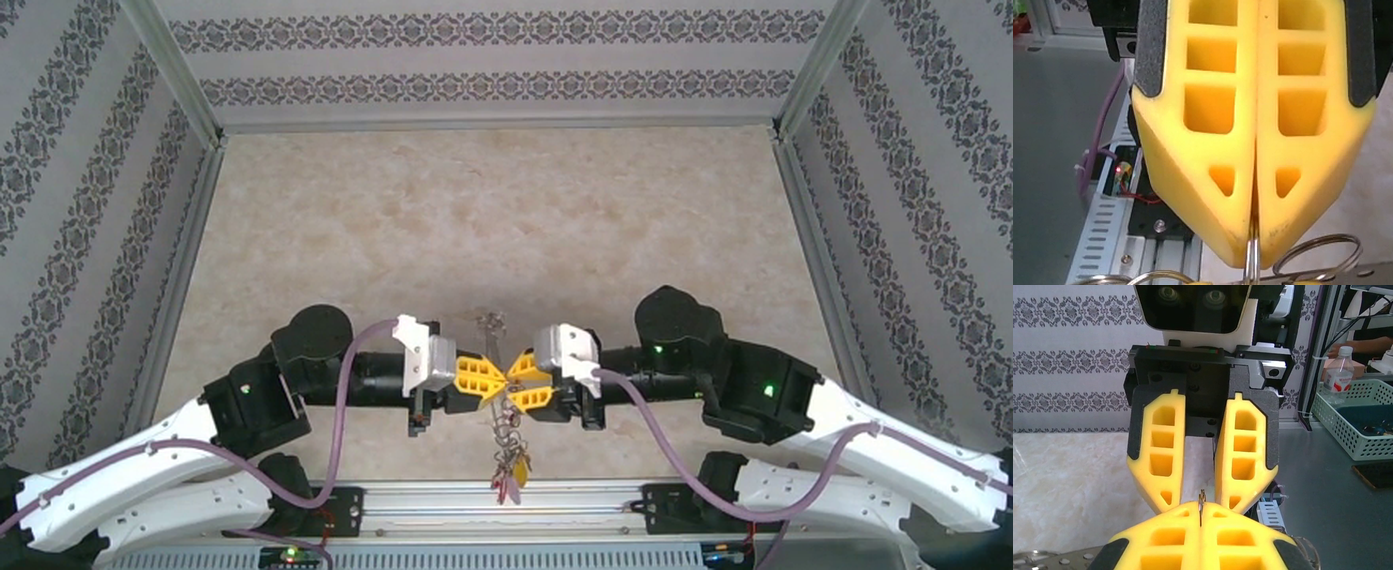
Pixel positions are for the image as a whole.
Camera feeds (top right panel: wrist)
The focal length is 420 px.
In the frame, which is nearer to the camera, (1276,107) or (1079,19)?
(1276,107)

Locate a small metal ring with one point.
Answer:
[1252, 258]

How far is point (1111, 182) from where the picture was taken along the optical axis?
20.45 inches

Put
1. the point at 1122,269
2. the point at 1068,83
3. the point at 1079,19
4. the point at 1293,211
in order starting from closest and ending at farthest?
1. the point at 1293,211
2. the point at 1122,269
3. the point at 1068,83
4. the point at 1079,19

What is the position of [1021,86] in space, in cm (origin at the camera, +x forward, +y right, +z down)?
(64.6, -26.3, -8.2)

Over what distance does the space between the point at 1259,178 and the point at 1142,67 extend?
0.108 feet

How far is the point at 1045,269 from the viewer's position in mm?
438

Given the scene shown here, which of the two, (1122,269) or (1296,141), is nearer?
(1296,141)

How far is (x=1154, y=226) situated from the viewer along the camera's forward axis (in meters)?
0.466

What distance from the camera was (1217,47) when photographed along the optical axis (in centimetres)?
9.1

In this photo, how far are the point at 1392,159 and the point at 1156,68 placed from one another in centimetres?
53.3

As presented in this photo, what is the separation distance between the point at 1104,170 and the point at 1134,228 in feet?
0.334

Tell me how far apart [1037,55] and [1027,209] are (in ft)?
1.023

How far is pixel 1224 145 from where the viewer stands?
3.26 inches

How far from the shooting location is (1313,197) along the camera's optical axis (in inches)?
3.18

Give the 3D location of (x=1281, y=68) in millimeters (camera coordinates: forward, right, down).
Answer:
(93, 18, -16)

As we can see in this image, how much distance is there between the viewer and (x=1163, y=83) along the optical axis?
87 mm

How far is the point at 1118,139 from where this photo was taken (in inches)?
22.57
